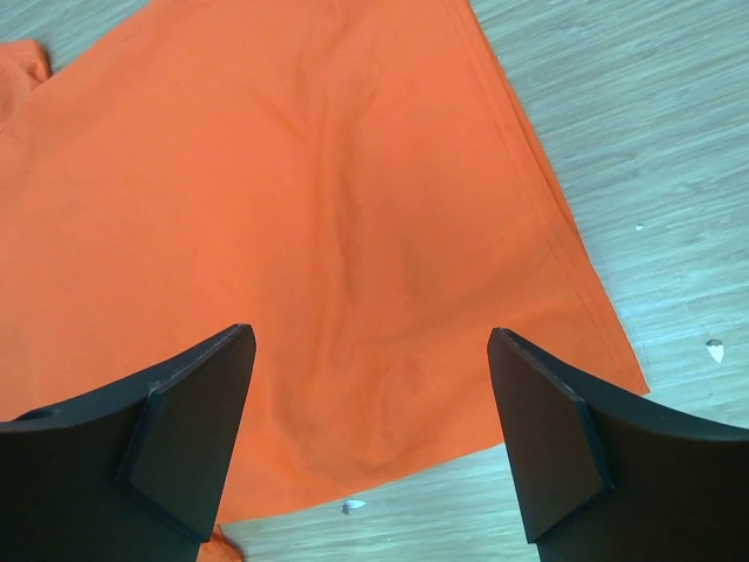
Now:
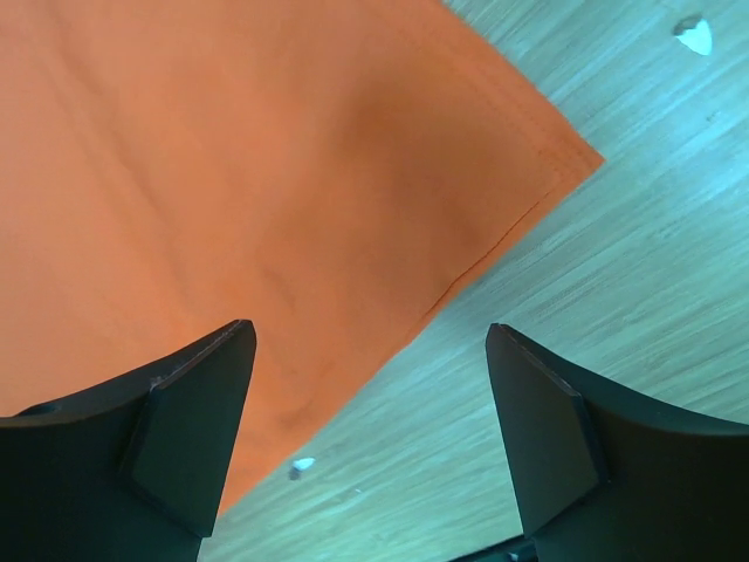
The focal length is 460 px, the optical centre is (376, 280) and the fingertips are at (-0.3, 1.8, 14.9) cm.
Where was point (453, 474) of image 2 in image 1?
[469, 551]
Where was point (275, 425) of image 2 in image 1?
[352, 467]
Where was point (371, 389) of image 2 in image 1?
[441, 468]
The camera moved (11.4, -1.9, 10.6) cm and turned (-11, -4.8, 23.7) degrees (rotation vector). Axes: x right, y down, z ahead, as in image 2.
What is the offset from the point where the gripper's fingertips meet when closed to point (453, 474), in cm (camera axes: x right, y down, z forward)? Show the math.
Match in image 1: (469, 551)
Lens distortion: small
With the camera's turn undone = (469, 551) rotated by (11, 4.8, -23.7) degrees = (580, 388)
Shift in x = 580 - 453 = 127 px
Pixels from centre = 580 - 376 = 204 px
Depth = (focal length × move right - pixels from centre × move ahead) / shift = (460 × 11.4 - 204 × 10.6) / 127 = (5244 - 2162.4) / 127 = 3081.6 / 127 = 24.3 cm
Right of the camera = (x - centre x) × depth / focal length = (453 - 376) × 24.3 / 460 = 4.1 cm
Down from the camera = (y - centre y) × depth / focal length = (474 - 280) × 24.3 / 460 = 10.2 cm
From the fingertips = (right, down, depth) - fingertips = (4.1, 10.2, 24.3) - (-0.3, 1.8, 14.9) = (4.4, 8.4, 9.4) cm
Between the fingers? no
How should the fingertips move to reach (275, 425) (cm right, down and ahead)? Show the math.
Match in image 1: (352, 467)
Lens distortion: small
With the camera's turn undone = (352, 467) rotated by (11, 4.8, -23.7) degrees = (446, 360)
Shift in x = 446 - 275 = 171 px
Pixels from centre = 446 - 376 = 70 px
Depth = (focal length × move right - pixels from centre × move ahead) / shift = (460 × 11.4 - 70 × 10.6) / 171 = (5244 - 742) / 171 = 4502 / 171 = 26.3 cm
Right of the camera = (x - centre x) × depth / focal length = (275 - 376) × 26.3 / 460 = -5.8 cm
Down from the camera = (y - centre y) × depth / focal length = (425 - 280) × 26.3 / 460 = 8.3 cm
From the fingertips = (right, down, depth) - fingertips = (-5.8, 8.3, 26.3) - (-0.3, 1.8, 14.9) = (-5.5, 6.5, 11.4) cm
Between the fingers? no
